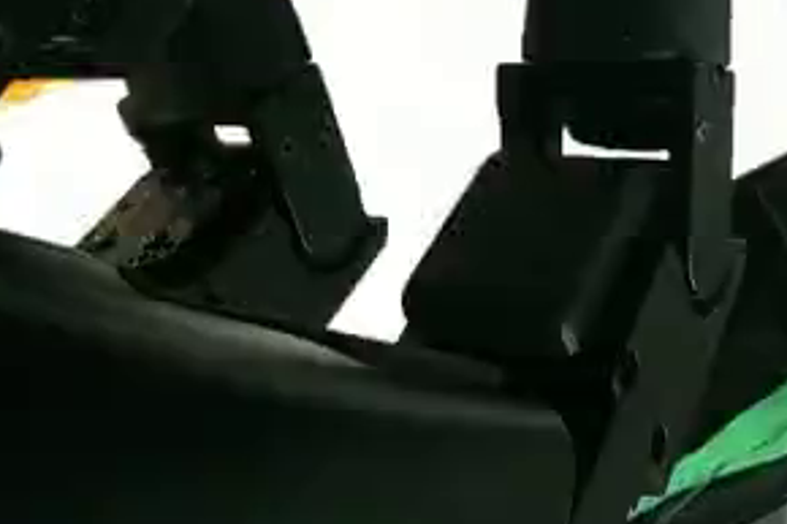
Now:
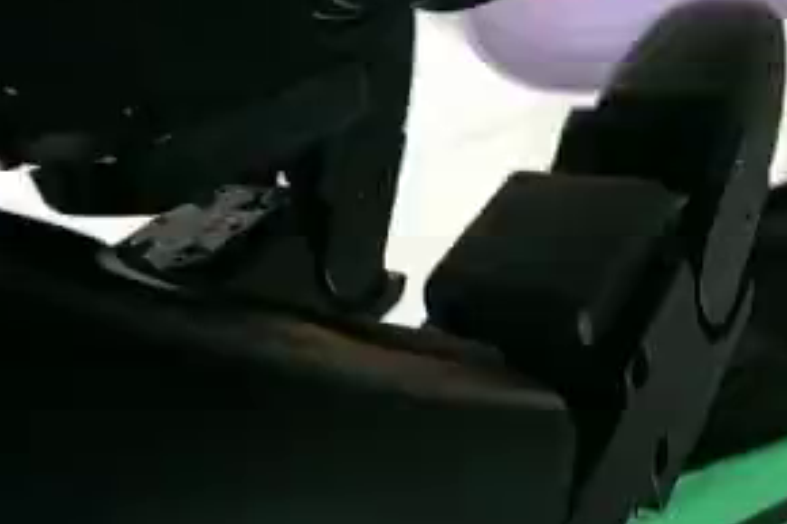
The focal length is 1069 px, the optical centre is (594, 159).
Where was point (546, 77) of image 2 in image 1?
out of view
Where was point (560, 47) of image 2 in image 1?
out of view
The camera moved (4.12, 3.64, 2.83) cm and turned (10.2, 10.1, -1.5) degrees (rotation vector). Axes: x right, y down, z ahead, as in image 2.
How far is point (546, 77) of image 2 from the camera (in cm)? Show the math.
Match in image 1: out of view, so can't triangulate
Depth by eye ≈ 38.4 cm
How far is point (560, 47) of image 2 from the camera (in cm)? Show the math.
Match in image 1: out of view, so can't triangulate
Depth by eye ≈ 38.8 cm
